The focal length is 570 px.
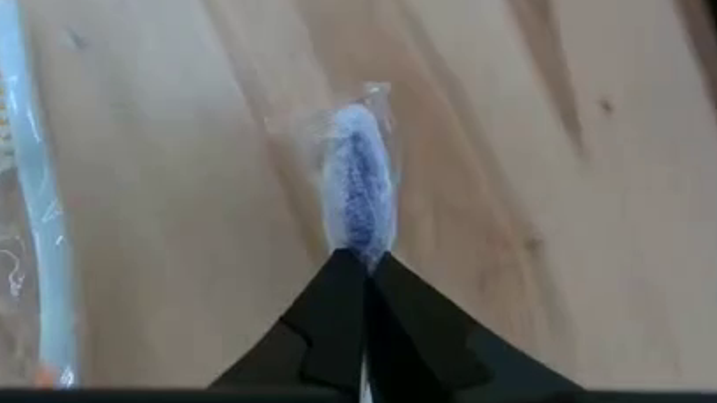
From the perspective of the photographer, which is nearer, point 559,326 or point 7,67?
point 7,67

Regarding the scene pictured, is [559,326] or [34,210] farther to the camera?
[559,326]

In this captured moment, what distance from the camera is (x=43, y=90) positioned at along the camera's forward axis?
0.336 feet

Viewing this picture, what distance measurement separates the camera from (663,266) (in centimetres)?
14.1

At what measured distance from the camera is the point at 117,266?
10.8 centimetres

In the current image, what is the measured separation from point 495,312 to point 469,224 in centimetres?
2.1

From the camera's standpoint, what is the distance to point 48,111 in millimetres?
103

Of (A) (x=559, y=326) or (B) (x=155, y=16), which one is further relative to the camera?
(A) (x=559, y=326)

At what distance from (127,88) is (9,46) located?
0.89 inches

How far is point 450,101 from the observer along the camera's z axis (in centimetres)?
12.5

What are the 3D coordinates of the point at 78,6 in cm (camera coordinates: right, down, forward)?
(-5.4, -3.8, 10.3)

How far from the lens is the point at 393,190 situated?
121mm

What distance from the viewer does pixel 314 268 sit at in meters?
0.12

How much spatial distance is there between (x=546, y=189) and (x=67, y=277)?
103 millimetres

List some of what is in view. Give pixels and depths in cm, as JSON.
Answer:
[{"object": "wrapped toothbrush", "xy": [356, 182], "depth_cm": 11.1}]

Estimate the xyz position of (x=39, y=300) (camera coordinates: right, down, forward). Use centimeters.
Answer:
(-6.1, 1.9, 10.5)

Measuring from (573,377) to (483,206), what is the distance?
4.6cm

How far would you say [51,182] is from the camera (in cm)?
10.4
